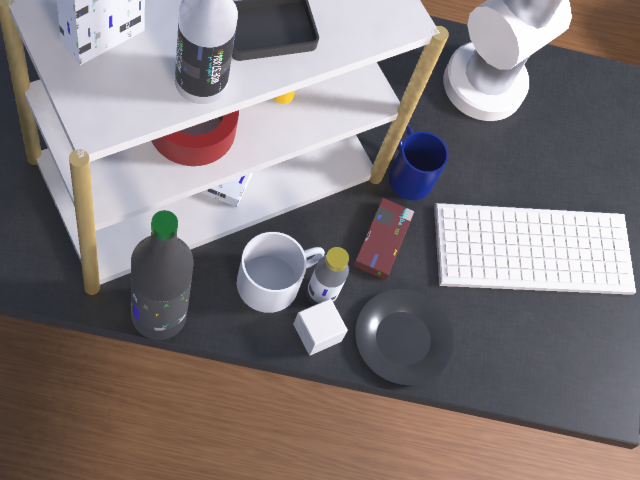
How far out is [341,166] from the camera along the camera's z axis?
5.139 ft

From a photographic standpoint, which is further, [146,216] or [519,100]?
[519,100]

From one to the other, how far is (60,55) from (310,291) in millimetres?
499

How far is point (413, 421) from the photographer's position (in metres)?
2.377

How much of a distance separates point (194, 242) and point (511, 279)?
0.466m

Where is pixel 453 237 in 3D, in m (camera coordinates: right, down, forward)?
(0.198, -0.004, 1.547)

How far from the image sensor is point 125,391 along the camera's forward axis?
230.0 centimetres

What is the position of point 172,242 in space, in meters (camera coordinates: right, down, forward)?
(-0.169, 0.003, 1.198)

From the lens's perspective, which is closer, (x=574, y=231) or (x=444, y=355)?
(x=444, y=355)

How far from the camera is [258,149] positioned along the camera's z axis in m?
1.350

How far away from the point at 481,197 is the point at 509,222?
6.0 cm

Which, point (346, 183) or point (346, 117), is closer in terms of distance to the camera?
point (346, 117)

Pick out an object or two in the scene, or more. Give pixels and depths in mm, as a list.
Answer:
- mug (273, 271): 1493 mm
- bottle (328, 276): 1396 mm

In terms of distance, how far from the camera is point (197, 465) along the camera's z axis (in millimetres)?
2259

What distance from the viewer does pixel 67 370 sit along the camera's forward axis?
2.298 m

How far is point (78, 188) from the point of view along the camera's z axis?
1.147 meters

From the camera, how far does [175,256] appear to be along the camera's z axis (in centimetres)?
123.4

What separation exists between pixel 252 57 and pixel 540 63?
0.702 metres
